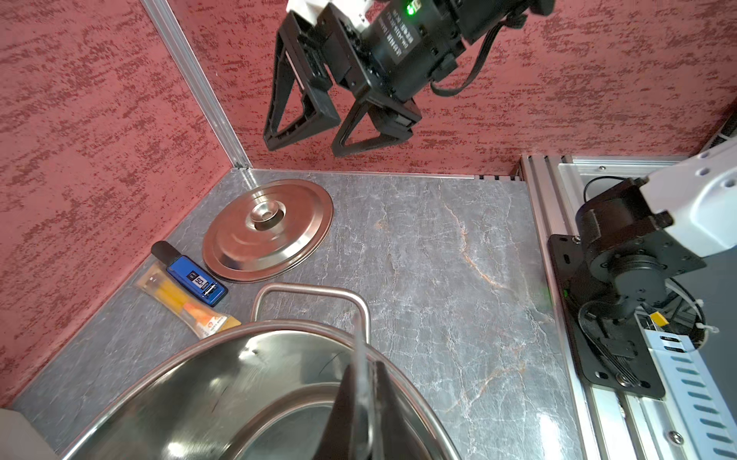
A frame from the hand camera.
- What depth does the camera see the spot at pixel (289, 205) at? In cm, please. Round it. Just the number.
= 54
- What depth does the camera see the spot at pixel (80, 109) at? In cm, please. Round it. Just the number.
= 43
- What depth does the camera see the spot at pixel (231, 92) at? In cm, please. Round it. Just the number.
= 62
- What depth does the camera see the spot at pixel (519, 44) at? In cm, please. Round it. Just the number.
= 42
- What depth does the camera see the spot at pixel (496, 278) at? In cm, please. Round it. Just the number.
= 38
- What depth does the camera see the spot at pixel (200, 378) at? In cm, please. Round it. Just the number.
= 20
